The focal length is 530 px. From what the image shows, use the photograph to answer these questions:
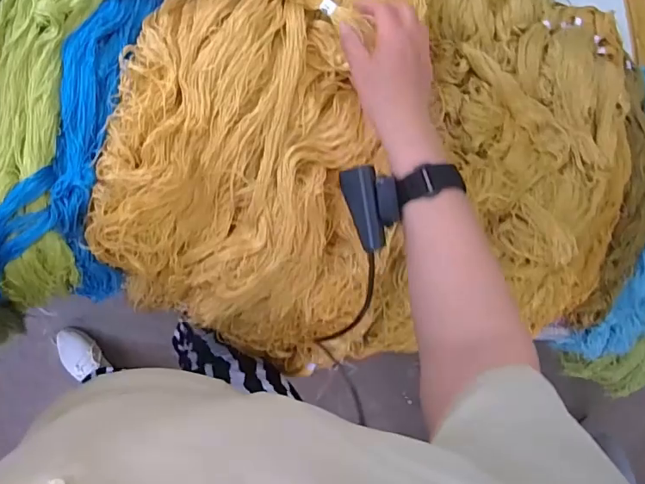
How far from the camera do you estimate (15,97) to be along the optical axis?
0.492 meters

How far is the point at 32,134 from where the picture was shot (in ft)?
1.601

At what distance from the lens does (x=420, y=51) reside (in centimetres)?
45.6

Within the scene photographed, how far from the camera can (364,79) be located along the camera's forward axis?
1.509 feet

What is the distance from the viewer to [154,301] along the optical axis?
23.75 inches

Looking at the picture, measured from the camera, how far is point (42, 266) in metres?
0.499

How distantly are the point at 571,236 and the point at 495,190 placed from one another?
0.156 metres

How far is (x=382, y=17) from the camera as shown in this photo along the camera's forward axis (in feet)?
1.530

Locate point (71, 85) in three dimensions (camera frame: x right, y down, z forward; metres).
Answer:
(-0.265, -0.169, 0.505)

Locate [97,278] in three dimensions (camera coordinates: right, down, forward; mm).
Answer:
(-252, 46, 565)

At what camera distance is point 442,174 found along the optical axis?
0.425m

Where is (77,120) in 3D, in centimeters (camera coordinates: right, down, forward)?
(-25.8, -12.9, 51.3)

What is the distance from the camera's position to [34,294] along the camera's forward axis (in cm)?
51.8

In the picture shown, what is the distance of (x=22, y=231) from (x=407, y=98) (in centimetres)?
39.9

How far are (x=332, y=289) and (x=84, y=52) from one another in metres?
0.383
